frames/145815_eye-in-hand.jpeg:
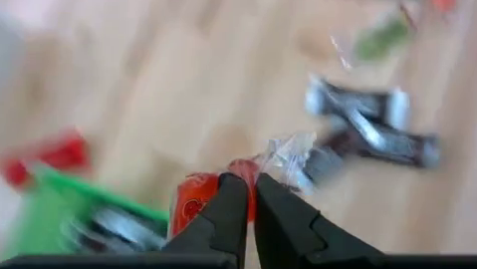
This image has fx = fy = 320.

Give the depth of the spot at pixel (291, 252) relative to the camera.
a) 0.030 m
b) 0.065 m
b) 0.065 m
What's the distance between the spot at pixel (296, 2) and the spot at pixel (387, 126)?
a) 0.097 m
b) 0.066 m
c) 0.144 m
c) 0.144 m
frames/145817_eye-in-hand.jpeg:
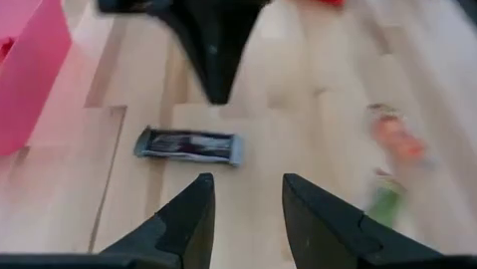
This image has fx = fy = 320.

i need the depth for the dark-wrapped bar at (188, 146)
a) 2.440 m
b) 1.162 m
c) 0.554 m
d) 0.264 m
d) 0.264 m
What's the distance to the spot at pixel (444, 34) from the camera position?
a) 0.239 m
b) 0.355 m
b) 0.355 m
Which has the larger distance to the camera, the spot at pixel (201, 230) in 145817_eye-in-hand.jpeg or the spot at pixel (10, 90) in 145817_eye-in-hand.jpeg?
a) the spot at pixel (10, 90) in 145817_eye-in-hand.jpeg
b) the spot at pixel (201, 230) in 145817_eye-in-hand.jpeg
a) the spot at pixel (10, 90) in 145817_eye-in-hand.jpeg
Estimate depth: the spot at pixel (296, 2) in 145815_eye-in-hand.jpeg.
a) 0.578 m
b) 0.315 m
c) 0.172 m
b) 0.315 m
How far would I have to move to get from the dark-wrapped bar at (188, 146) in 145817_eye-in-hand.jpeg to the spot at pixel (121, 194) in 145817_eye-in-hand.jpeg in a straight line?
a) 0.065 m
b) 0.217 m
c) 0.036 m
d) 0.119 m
a) 0.065 m
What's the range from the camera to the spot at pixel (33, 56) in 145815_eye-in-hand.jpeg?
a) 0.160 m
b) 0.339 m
b) 0.339 m
